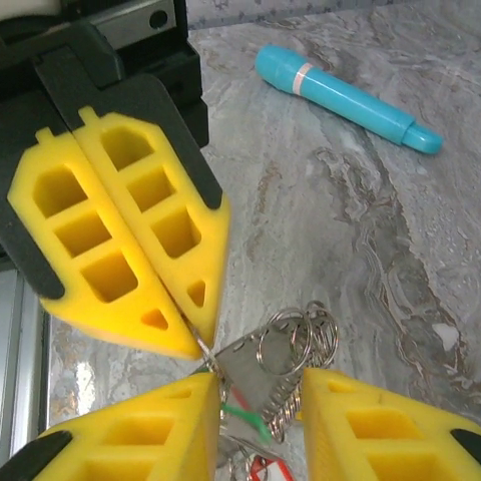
How far left or right, up or down, and forward or back must the fingertips move to reach the teal pen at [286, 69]? (Unit: millimeters)
Answer:
right: 34 millimetres / up: 59 millimetres / forward: 421 millimetres
